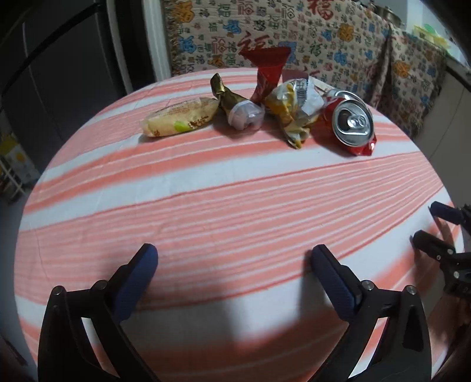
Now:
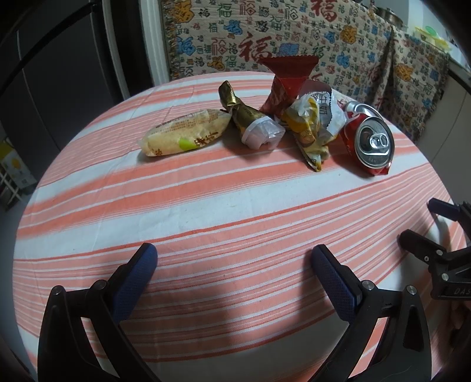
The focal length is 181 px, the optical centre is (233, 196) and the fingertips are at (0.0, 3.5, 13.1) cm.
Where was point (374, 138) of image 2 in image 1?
[353, 119]
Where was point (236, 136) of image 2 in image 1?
[224, 119]
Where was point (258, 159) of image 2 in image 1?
[243, 138]
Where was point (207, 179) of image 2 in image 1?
[197, 154]
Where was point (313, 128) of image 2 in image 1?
[291, 110]
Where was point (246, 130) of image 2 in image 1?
[231, 112]
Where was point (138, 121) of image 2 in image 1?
[141, 111]
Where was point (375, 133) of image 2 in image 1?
[353, 114]
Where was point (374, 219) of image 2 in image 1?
[354, 192]
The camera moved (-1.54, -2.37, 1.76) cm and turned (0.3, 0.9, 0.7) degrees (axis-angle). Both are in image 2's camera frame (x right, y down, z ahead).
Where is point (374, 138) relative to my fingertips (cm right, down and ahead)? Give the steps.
In image 1: (353, 119)
Lens distortion: too large to triangulate
Depth by eye ≈ 12.8 cm
Right of the camera ≈ 13.5 cm
Down from the camera ≈ -5.5 cm
Offset = (right, down, depth) - fingertips = (13.5, -5.5, 12.8) - (0.0, 3.5, 13.1) = (13.5, -9.0, -0.3) cm
If I closed now, would that point be between the fingertips? no
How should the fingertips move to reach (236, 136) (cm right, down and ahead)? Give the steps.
In image 1: (224, 119)
Lens distortion: too large to triangulate
Depth by eye ≈ 17.0 cm
Right of the camera ≈ 0.3 cm
Down from the camera ≈ -5.9 cm
Offset = (right, down, depth) - fingertips = (0.3, -5.9, 17.0) - (0.0, 3.5, 13.1) = (0.3, -9.4, 3.9) cm
If I closed now, would that point be between the fingertips? no
